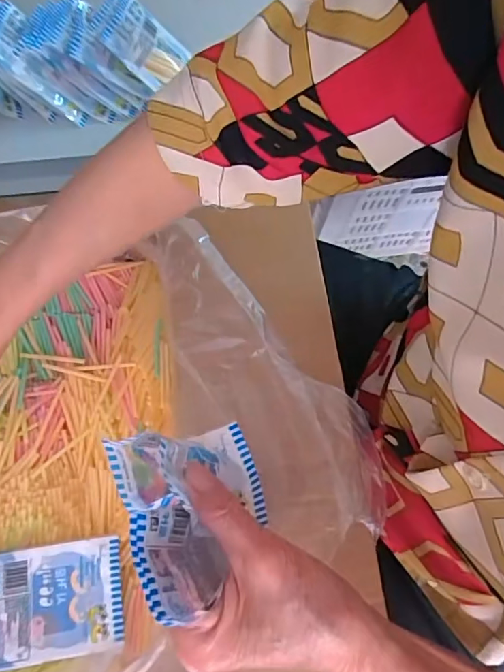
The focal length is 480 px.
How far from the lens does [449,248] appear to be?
262mm

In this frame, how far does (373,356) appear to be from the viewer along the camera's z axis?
0.521 metres

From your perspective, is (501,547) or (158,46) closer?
(501,547)

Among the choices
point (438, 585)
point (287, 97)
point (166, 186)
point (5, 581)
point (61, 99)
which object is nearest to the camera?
point (287, 97)

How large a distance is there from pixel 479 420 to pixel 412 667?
12.2cm

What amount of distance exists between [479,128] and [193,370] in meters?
0.238

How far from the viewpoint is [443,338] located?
277 millimetres

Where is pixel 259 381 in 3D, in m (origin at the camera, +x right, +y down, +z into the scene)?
(0.005, 0.035, 0.369)

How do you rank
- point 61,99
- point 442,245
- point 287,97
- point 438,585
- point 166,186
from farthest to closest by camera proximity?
1. point 61,99
2. point 438,585
3. point 166,186
4. point 442,245
5. point 287,97

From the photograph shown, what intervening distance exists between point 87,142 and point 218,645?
0.437 m

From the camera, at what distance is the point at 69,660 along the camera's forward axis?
312 mm

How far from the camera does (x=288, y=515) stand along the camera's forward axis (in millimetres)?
336

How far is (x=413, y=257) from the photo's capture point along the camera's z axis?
1.269 m

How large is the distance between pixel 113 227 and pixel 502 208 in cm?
22.0

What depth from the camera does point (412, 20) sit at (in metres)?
0.196

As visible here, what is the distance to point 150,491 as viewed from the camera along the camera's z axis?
219 millimetres

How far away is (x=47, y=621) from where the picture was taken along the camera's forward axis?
319 millimetres

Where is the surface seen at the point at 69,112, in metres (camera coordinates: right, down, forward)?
(-0.179, -0.219, 0.455)

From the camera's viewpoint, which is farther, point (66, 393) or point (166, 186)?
point (66, 393)

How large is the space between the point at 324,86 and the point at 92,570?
333 mm

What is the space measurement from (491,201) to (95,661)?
355 mm

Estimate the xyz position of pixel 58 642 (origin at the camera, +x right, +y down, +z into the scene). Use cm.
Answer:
(-13.0, 20.4, 31.4)
